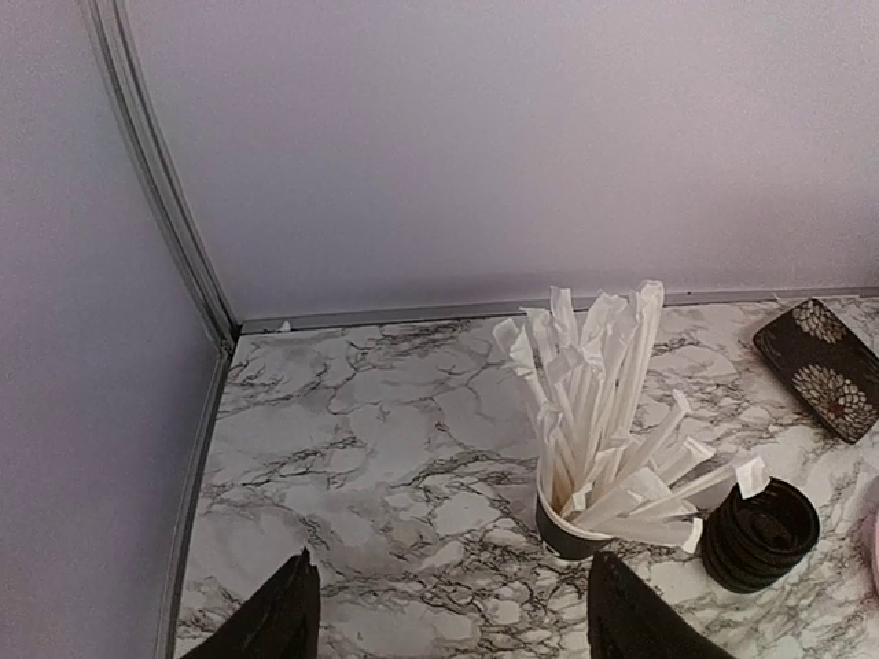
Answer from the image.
Prompt: Do I correct left or right to get aligned with the black paper cup at pixel 563,538?
Response: Right

